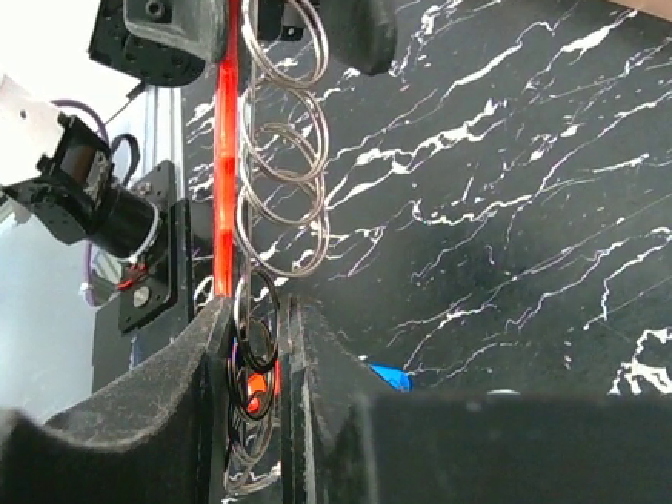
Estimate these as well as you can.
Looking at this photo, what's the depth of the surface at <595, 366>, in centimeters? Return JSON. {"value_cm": 29}
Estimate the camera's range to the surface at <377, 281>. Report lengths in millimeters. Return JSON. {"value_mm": 390}
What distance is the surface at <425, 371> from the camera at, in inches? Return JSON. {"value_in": 13}
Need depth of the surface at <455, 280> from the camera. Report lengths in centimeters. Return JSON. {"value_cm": 36}
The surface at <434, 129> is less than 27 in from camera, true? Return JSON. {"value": true}
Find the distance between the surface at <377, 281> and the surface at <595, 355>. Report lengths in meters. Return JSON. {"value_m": 0.14}
